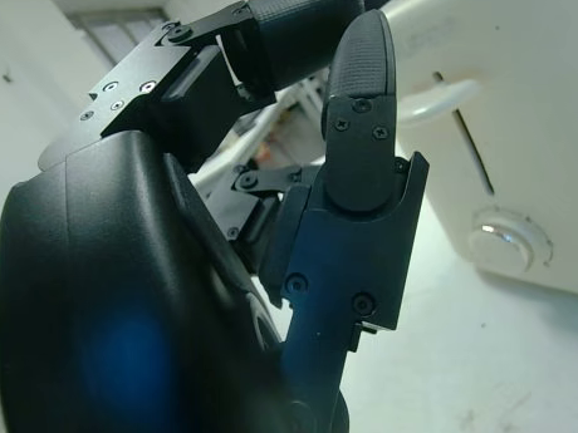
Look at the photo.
depth margin the point at (x=496, y=395) over the point at (x=475, y=73) ... 2.6 centimetres
